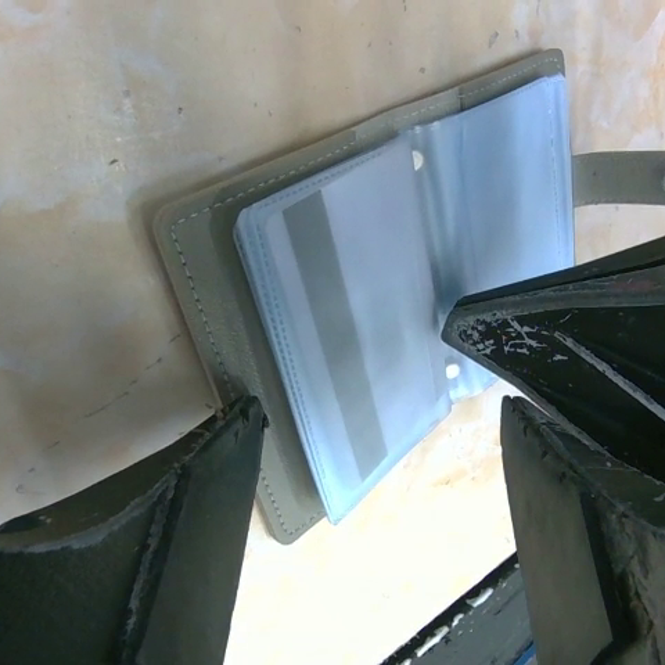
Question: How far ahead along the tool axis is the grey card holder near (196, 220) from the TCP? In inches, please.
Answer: That'd be 1.0 inches.

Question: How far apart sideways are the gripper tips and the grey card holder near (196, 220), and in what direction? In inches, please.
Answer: Looks like 1.6 inches left.

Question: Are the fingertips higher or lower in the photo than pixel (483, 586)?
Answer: The fingertips are higher in the photo.

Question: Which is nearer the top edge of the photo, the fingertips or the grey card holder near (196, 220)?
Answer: The grey card holder near (196, 220) is closer to the top edge than the fingertips.

